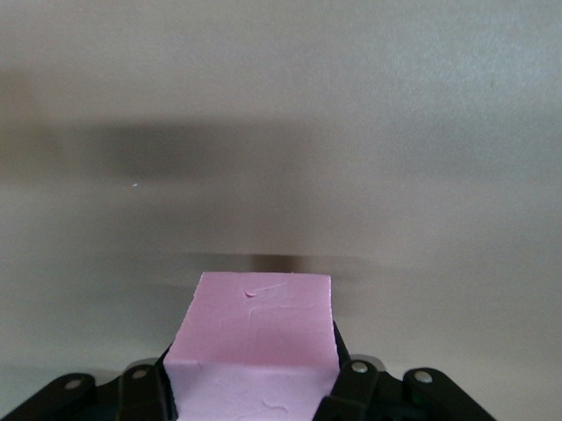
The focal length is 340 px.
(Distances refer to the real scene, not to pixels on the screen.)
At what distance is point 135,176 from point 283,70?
0.335 feet

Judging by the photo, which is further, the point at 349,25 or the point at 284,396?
the point at 349,25

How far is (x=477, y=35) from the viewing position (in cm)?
15.6

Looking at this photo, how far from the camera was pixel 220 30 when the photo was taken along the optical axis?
0.168 m

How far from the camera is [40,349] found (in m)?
0.243

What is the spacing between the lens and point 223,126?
0.181 metres

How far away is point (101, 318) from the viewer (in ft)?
0.749

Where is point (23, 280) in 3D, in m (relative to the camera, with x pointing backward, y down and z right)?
(-0.226, 0.046, -0.175)

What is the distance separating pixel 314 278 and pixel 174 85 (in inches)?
4.83

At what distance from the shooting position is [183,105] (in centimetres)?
18.0

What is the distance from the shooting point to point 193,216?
7.78 inches

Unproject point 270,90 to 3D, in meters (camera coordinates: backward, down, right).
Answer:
(-0.173, -0.062, -0.006)

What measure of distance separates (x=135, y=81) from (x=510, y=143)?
196mm

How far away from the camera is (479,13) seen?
154mm

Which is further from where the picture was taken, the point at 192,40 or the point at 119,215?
the point at 119,215

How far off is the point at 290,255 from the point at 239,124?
0.079 metres

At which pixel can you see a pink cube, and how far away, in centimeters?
[254,346], 12.2 centimeters

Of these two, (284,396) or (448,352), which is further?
(448,352)
